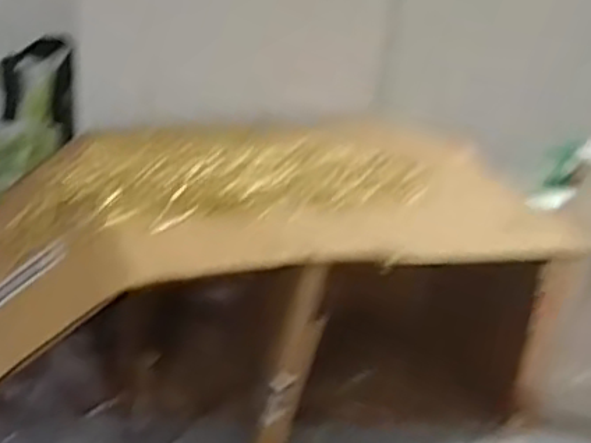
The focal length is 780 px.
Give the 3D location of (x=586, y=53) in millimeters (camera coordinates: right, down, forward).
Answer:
(326, -196, 1056)

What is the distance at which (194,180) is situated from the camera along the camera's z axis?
27.43 inches

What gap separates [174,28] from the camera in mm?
889

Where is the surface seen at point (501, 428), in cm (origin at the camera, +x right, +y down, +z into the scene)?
(17.5, 18.9, 76.2)

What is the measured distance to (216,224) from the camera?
0.633 m

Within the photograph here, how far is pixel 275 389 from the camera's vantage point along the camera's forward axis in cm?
62.3

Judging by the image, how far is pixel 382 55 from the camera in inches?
38.06

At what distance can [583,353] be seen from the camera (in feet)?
2.742

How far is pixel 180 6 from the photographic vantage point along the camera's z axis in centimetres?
88.3

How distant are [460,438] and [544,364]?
11.4cm

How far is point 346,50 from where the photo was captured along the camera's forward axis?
3.137 ft

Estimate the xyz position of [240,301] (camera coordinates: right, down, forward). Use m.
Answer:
(-0.069, 0.094, 0.915)

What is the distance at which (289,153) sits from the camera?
2.572ft
